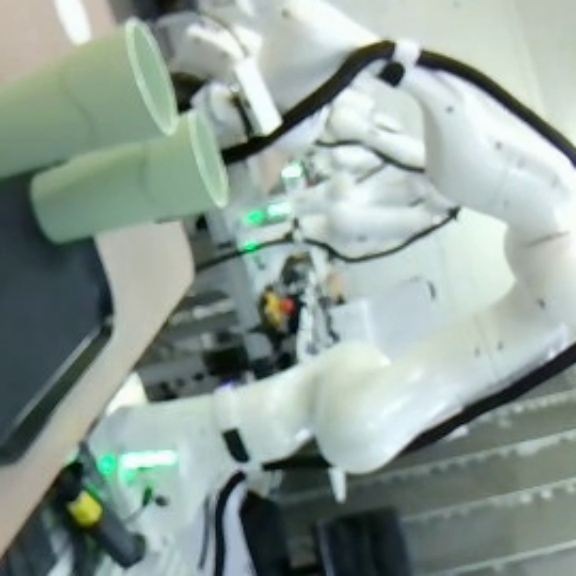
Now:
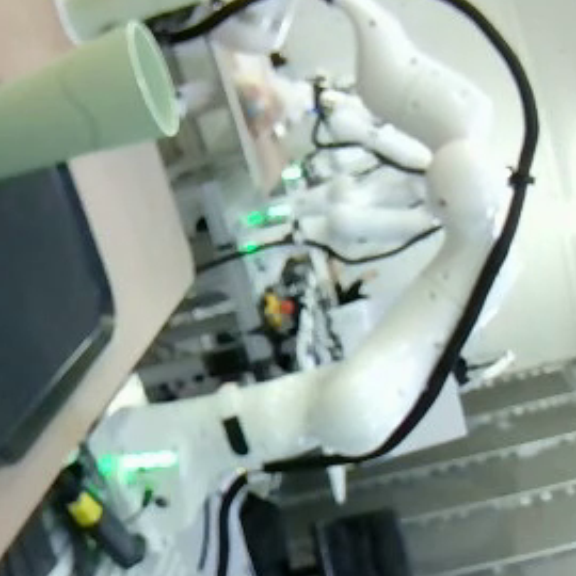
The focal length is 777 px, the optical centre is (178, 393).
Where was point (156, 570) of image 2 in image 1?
[156, 569]
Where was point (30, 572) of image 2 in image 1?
[30, 572]
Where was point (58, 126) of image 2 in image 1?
[56, 125]
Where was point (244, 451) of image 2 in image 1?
[244, 450]
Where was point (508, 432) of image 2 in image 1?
[508, 430]
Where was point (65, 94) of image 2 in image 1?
[63, 94]
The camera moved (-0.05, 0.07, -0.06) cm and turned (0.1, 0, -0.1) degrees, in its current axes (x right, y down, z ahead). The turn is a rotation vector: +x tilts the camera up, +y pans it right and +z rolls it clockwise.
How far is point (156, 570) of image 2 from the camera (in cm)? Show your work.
Match in image 1: (156, 569)
Lens distortion: small
Without the rotation = (156, 569) rotated by (-0.1, 0, 0.1) degrees = (156, 570)
Shift in x = 156 - 156 = 0 px, too small to triangulate
Depth: about 112.8 cm
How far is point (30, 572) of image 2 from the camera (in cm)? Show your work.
Match in image 1: (30, 572)
Lens distortion: small
Without the rotation = (30, 572) rotated by (-0.1, 0, 0.1) degrees = (30, 573)
Shift in y = 573 - 572 = 1 px, too small to triangulate
Depth: about 79.0 cm
